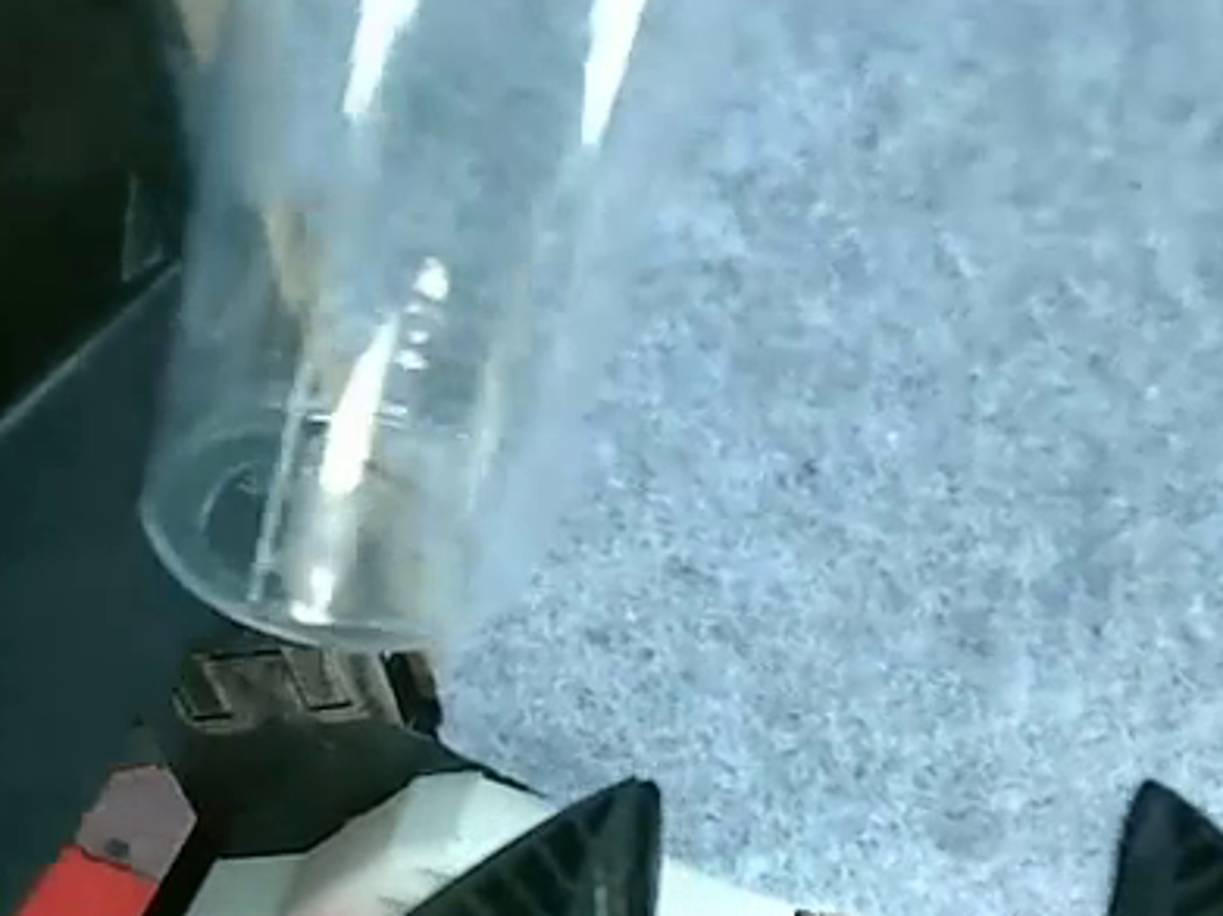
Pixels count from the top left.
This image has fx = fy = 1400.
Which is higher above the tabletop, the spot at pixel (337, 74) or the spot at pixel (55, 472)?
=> It's the spot at pixel (55, 472).
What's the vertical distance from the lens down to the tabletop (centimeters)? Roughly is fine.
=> The camera is at 15 centimeters.
